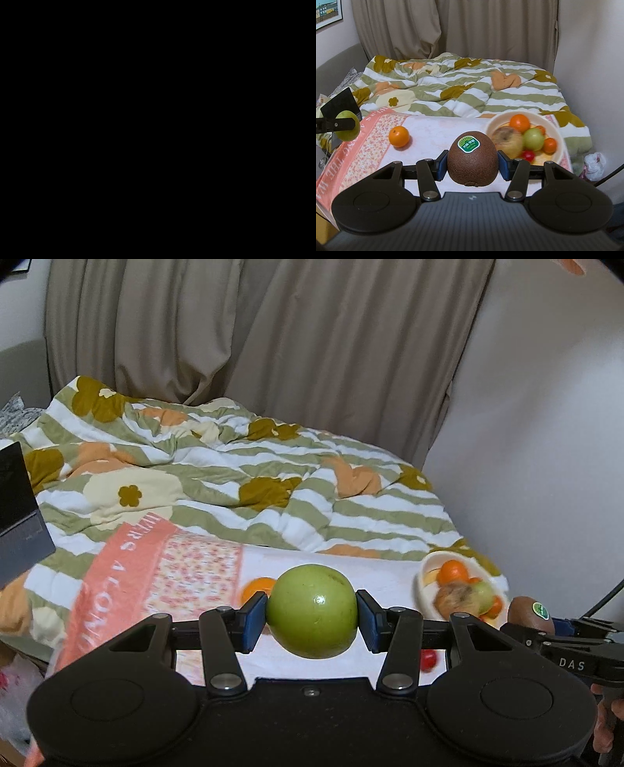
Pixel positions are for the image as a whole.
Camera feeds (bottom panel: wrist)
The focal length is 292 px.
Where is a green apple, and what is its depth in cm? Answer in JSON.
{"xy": [313, 611], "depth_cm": 12.6}
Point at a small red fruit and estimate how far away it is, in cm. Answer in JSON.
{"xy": [427, 659], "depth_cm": 32.2}
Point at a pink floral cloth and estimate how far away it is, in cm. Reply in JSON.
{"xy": [128, 571], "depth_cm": 31.1}
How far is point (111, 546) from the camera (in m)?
0.326
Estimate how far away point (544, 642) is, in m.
0.155
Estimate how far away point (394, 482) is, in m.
1.120
